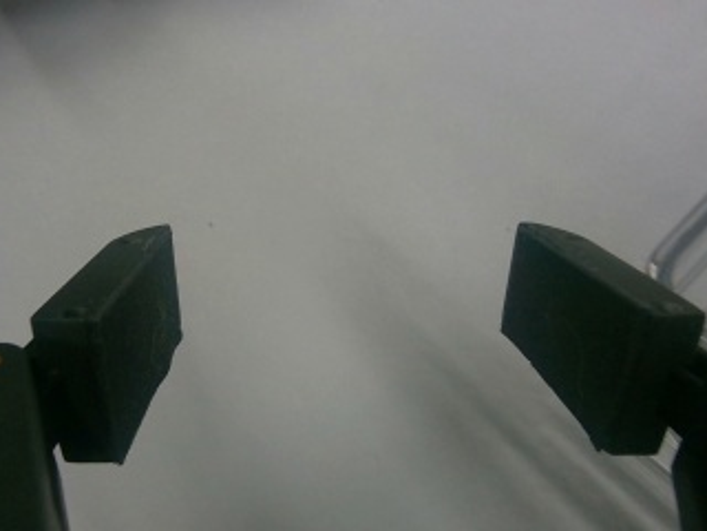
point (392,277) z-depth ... 16.8 cm
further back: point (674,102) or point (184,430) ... point (674,102)
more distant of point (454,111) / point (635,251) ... point (454,111)
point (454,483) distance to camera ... 13.8 cm
